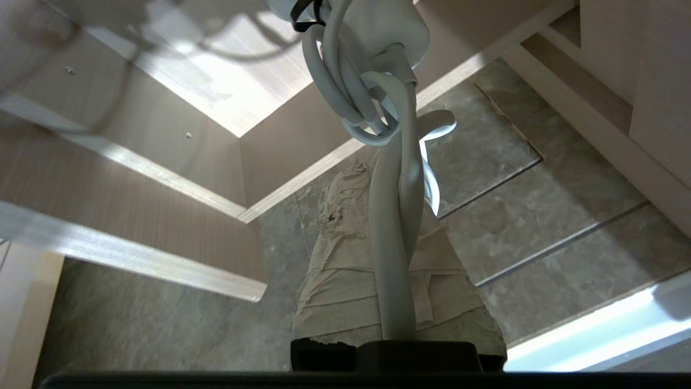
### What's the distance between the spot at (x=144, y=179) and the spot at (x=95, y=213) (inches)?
about 2.5 inches

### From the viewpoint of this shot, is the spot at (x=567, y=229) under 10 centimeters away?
no

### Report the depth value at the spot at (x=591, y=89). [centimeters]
about 27.3 centimeters

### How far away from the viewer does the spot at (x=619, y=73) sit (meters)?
about 0.235 meters

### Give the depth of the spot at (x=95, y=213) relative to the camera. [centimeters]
about 26.9 centimeters

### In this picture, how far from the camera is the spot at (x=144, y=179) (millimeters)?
about 324 millimeters

